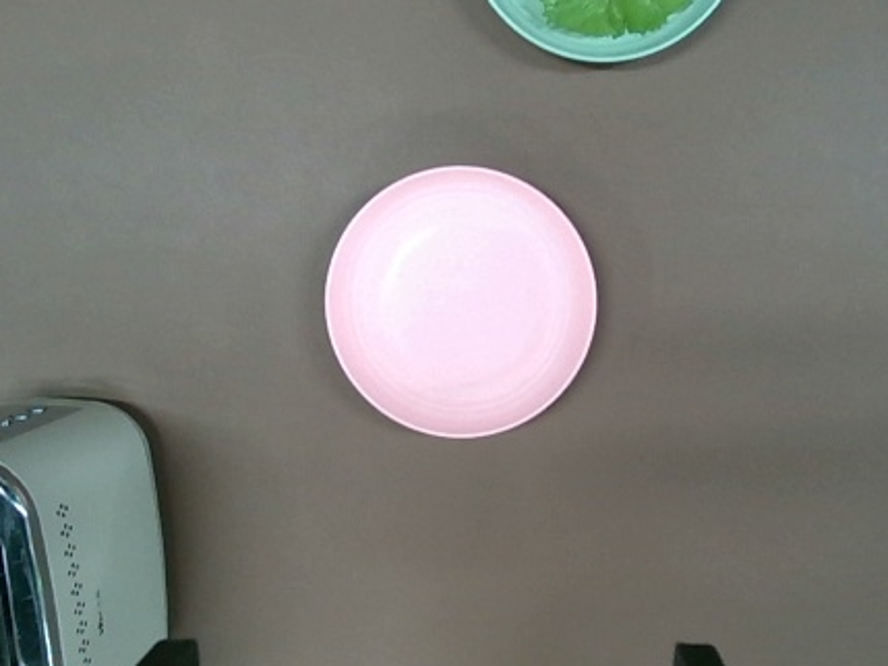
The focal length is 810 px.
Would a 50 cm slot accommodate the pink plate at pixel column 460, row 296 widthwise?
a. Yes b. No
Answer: a
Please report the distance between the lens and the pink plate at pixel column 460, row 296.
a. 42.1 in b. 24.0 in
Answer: b
